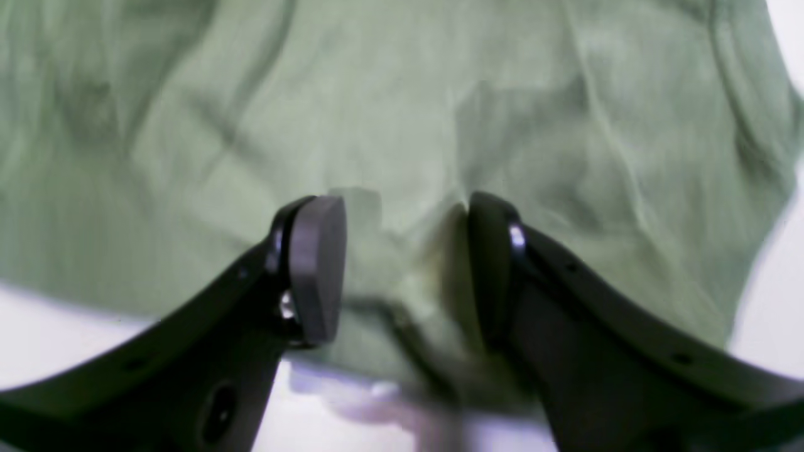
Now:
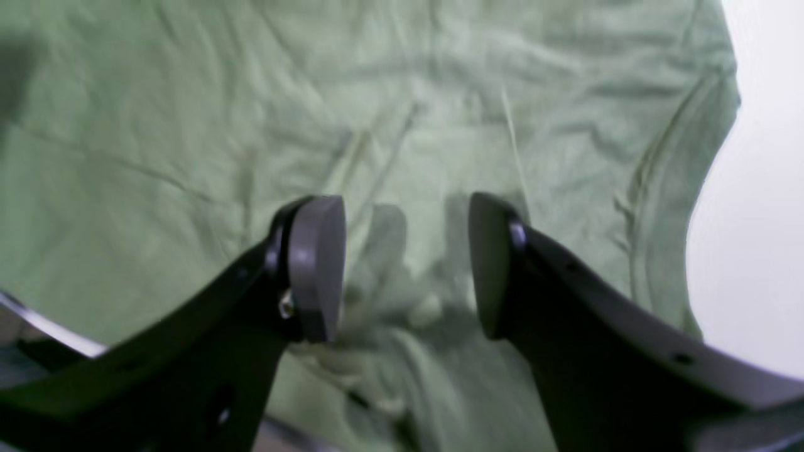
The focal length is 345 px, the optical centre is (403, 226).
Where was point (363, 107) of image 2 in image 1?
hidden
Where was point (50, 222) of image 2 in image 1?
out of view
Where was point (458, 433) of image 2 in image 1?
out of view
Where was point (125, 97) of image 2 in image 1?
out of view
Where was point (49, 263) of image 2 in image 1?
out of view
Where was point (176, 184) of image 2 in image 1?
out of view
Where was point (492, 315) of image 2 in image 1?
on the gripper
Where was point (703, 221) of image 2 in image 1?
out of view
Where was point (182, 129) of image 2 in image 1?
out of view
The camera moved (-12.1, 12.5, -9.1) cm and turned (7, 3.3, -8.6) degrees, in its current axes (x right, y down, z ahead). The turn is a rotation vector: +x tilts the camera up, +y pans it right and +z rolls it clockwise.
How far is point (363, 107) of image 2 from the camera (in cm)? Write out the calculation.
Same point in image 1: hidden, so can't triangulate
Estimated depth ≈ 20.3 cm
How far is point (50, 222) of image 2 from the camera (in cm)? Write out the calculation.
Same point in image 1: out of view, so can't triangulate
Estimated depth ≈ 19.4 cm
